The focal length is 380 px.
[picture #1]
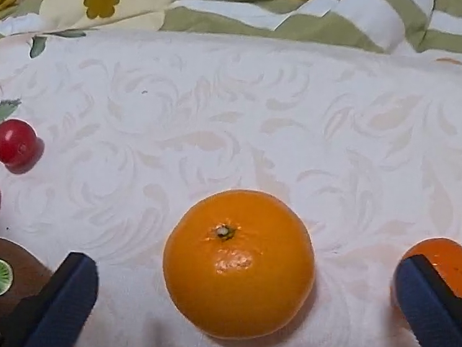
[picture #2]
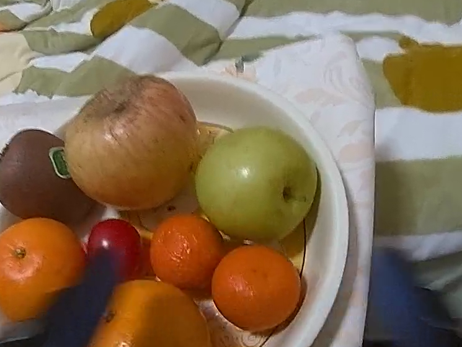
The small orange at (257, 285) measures 3.8 centimetres across.
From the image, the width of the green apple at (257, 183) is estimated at 5.2 centimetres.
